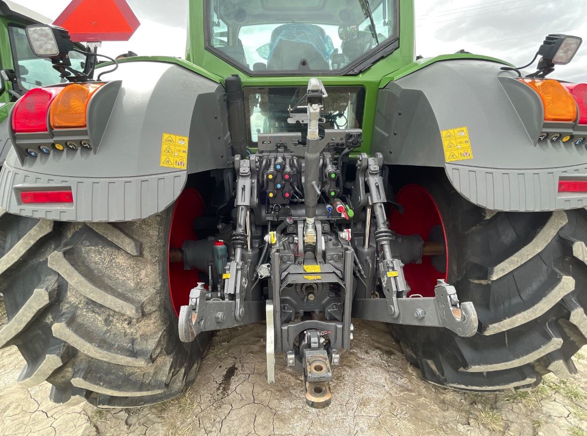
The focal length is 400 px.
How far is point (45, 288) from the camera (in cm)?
125.3
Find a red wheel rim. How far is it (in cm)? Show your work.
Location: (176, 240)
Edge pixels: (178, 316), (188, 188)
Span in pixels = sqrt((188 - 178)^2 + (316 - 188)^2) = 128 px
True span ≈ 68.3 cm
Distance = focal length * true span / span in pixels = 400 * 68.3 / 128 = 213.4 cm
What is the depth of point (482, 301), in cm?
142.7
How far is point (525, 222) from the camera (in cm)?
137.8
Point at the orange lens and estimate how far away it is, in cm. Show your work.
Location: (554, 99)
Edge pixels: (518, 79), (574, 119)
Span in pixels = sqrt((574 - 518)^2 + (119 - 79)^2) = 69 px
True span ≈ 21.1 cm
Distance = focal length * true span / span in pixels = 400 * 21.1 / 69 = 122.3 cm
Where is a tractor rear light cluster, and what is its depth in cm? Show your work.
Location: (54, 118)
Edge pixels: (15, 142), (104, 83)
Span in pixels = sqrt((104 - 15)^2 + (142 - 83)^2) = 107 px
True span ≈ 31.5 cm
Distance = focal length * true span / span in pixels = 400 * 31.5 / 107 = 117.8 cm
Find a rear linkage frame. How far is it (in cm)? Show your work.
Location: (314, 264)
Edge pixels: (260, 135), (329, 403)
Span in pixels = sqrt((329 - 260)^2 + (403 - 135)^2) = 277 px
True span ≈ 104.4 cm
Distance = focal length * true span / span in pixels = 400 * 104.4 / 277 = 150.8 cm
